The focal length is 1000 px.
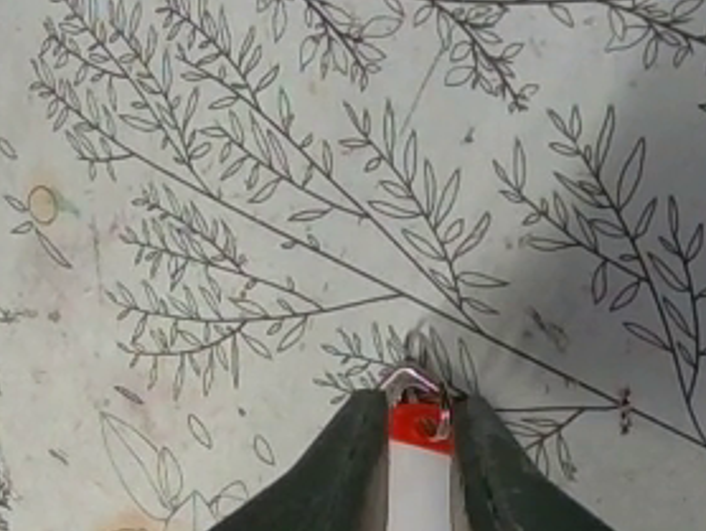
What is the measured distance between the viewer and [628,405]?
0.145 m

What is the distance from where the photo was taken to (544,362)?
5.95 inches

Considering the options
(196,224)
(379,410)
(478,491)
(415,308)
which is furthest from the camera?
(196,224)

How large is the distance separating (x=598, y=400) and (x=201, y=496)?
86 millimetres

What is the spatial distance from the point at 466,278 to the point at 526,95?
3.0 cm

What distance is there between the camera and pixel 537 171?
0.482 feet

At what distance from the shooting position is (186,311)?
0.190 metres

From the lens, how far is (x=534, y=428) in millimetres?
154

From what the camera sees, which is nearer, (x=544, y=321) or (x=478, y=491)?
(x=478, y=491)

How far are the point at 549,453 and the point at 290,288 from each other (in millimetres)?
54

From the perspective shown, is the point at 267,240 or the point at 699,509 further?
the point at 267,240

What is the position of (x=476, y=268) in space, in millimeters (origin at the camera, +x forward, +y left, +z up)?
(155, -19, 0)

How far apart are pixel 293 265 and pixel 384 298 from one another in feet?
0.062

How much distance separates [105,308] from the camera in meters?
0.202

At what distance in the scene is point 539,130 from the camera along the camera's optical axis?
14.6 centimetres

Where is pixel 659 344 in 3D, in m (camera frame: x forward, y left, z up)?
(0.141, -0.044, -0.011)

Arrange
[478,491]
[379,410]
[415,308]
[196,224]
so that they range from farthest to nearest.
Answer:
1. [196,224]
2. [415,308]
3. [379,410]
4. [478,491]

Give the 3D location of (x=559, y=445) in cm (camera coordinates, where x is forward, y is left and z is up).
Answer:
(15.2, -3.2, -2.8)

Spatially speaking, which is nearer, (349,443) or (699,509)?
(349,443)

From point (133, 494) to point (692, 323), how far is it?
0.400 feet

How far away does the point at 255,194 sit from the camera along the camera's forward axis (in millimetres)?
176

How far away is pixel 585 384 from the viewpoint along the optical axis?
0.148 meters

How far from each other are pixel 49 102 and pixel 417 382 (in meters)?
0.094
